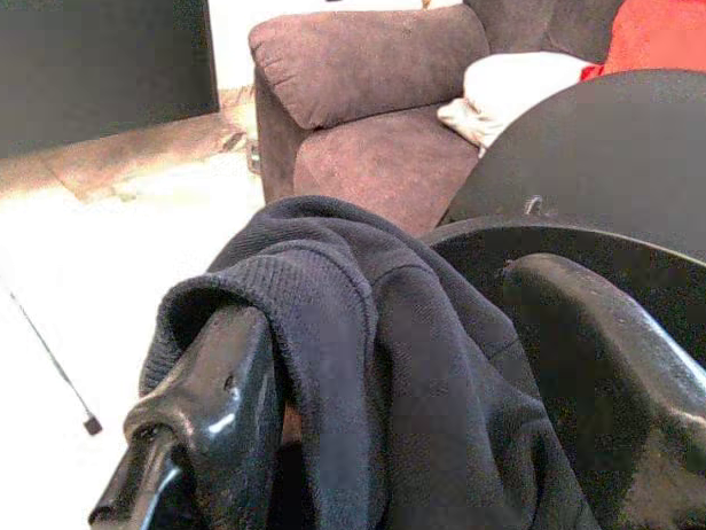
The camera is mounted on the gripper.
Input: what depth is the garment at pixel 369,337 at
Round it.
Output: around 12cm
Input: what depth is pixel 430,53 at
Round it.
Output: around 90cm
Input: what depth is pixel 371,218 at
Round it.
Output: around 16cm
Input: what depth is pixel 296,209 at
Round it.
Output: around 15cm
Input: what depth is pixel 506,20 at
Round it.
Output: around 100cm
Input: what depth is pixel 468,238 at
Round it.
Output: around 28cm
